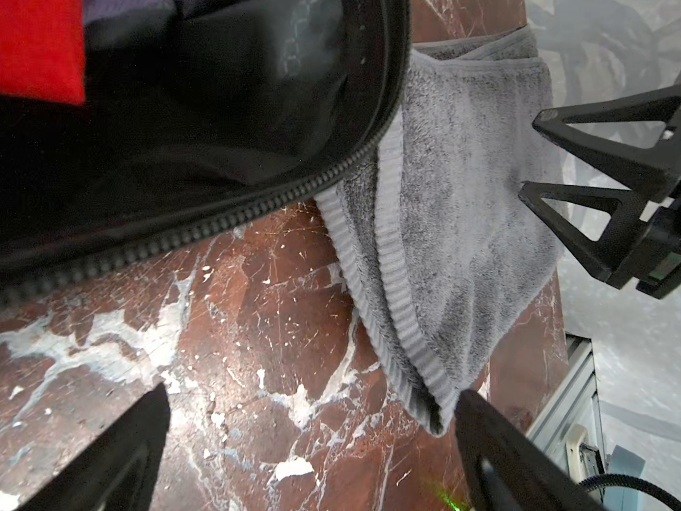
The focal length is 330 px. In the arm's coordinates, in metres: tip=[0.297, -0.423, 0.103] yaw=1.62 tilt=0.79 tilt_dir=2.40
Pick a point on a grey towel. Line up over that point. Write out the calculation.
Grey towel: pixel (447, 255)
Going straight down, the gripper lands at: (203, 338)
Error right in the picture ≈ 0.153 m
Error up in the picture ≈ 0.036 m
Picture right, in the arm's axes = (cos(yaw), sin(yaw)) = (cos(1.62), sin(1.62)) = (-0.049, 0.999)
Picture up, in the arm's axes = (-sin(yaw), cos(yaw)) = (-0.999, -0.049)
Move = error right × picture right + error up × picture up = 0.153 × (-0.049, 0.999) + 0.036 × (-0.999, -0.049) = (-0.043, 0.151) m
Target = tip + move = (0.297, -0.423) + (-0.043, 0.151) = (0.254, -0.272) m
Distance to move = √((-0.043)² + 0.151²) = 0.157 m
Lined up to begin with (within 0.02 m)? 0.157 ≥ 0.02, so no
